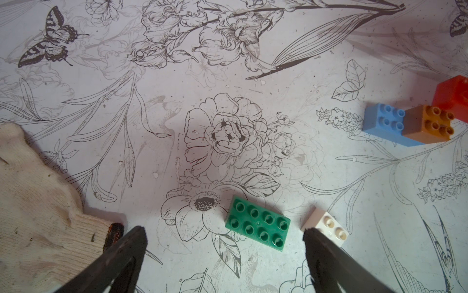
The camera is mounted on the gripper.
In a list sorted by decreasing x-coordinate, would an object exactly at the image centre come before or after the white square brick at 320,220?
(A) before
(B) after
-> B
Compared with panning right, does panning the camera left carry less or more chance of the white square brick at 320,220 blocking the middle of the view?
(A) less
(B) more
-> A
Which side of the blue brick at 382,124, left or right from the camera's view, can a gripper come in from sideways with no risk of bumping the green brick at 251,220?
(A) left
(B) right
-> B
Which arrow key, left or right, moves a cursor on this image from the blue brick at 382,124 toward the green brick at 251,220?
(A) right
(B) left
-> B
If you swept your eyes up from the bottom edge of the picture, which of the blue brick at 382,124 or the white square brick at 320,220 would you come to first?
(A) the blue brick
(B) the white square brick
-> B
